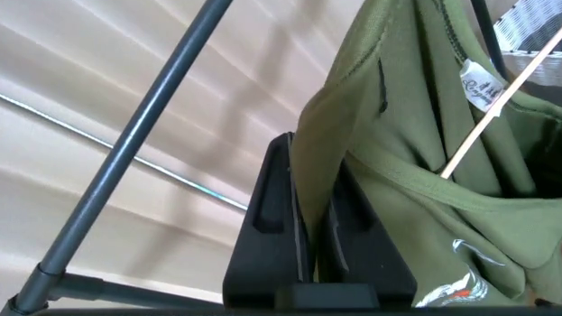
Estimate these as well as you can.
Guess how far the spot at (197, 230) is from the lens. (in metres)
The depth of the spot at (197, 230) is 0.615m.
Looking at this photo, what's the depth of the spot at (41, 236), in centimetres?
The distance between the lens and the spot at (41, 236) is 47.2cm.
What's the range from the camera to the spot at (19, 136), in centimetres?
Relative to the camera, the spot at (19, 136) sits at a depth of 40.0cm.
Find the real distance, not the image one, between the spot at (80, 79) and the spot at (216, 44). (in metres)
Taking depth into account, the spot at (80, 79) and the spot at (216, 44) are 0.228m apart.
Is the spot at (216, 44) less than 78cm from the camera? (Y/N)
Y.
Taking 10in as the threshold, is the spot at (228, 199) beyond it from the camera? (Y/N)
Y.
